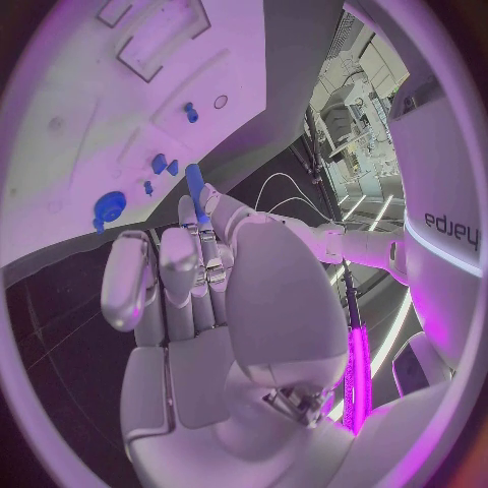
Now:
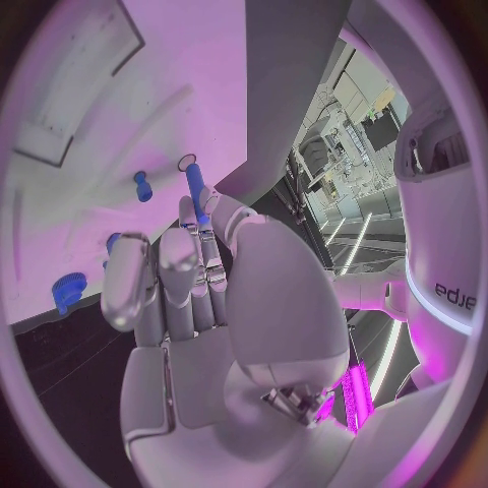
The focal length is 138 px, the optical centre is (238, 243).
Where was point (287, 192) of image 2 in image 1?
[304, 151]
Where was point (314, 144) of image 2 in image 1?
[337, 111]
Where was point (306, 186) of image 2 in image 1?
[327, 155]
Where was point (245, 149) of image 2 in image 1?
[264, 98]
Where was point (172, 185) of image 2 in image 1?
[208, 119]
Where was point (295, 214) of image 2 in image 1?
[311, 173]
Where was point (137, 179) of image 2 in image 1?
[187, 108]
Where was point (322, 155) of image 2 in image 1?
[345, 123]
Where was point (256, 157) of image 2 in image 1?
[275, 106]
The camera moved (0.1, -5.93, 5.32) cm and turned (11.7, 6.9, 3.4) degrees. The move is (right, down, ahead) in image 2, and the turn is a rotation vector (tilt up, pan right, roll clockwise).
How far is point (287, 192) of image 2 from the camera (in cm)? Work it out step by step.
Same point in image 1: (304, 151)
Lens distortion: too large to triangulate
Depth by eye ≈ 70.5 cm
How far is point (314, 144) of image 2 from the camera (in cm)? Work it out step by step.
Same point in image 1: (337, 111)
Lens distortion: too large to triangulate
Depth by eye ≈ 138.8 cm
